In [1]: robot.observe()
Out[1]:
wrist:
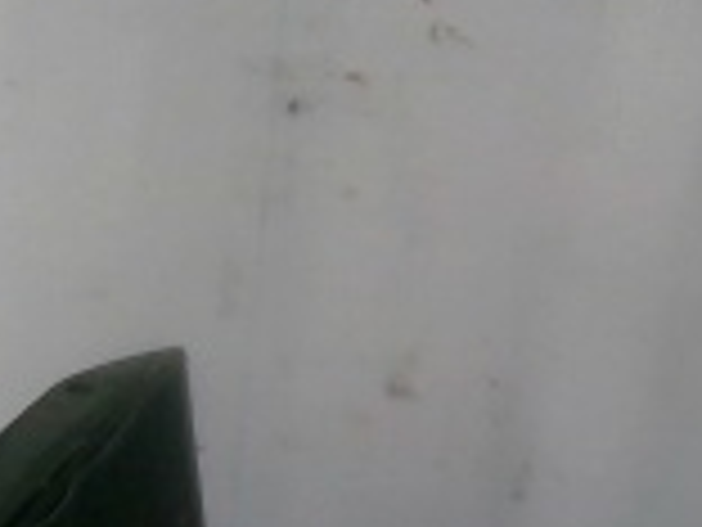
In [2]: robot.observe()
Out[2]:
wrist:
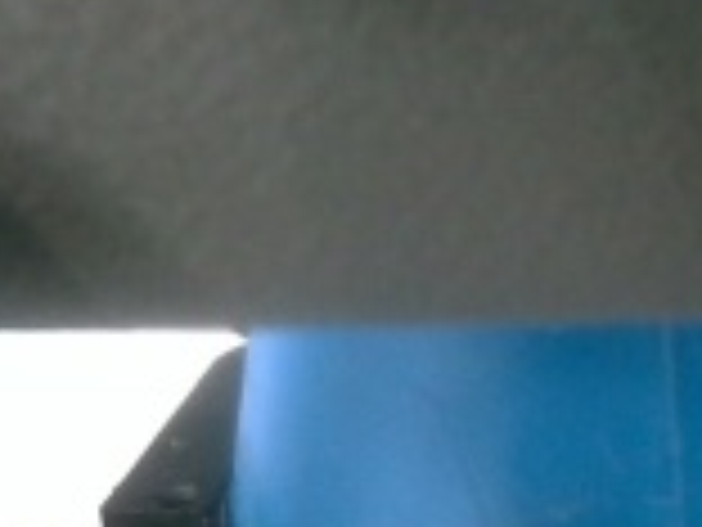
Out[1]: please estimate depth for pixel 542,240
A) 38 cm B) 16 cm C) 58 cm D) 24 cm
D) 24 cm
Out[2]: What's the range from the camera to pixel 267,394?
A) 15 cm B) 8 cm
B) 8 cm
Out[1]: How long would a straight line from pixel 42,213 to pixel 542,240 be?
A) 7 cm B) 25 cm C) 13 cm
C) 13 cm
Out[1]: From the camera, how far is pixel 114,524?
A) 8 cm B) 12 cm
A) 8 cm
